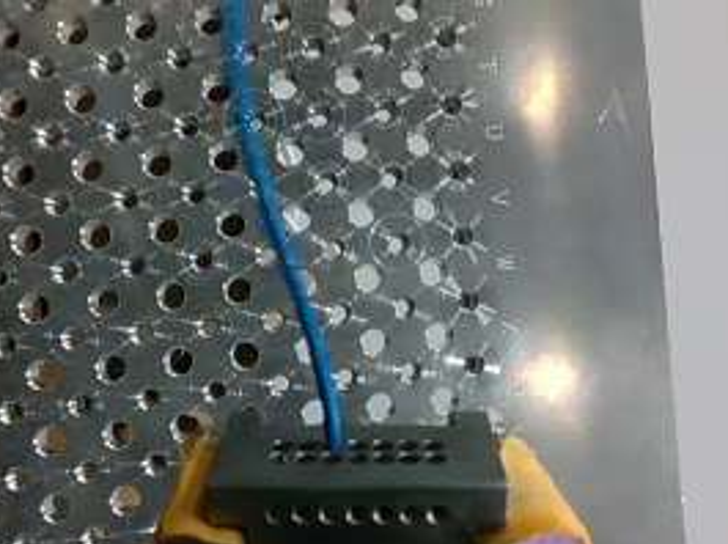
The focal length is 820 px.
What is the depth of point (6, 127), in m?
0.24
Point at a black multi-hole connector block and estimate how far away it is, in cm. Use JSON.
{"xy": [402, 493], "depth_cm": 11.2}
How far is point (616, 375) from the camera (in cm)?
25.9
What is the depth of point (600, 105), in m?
0.26
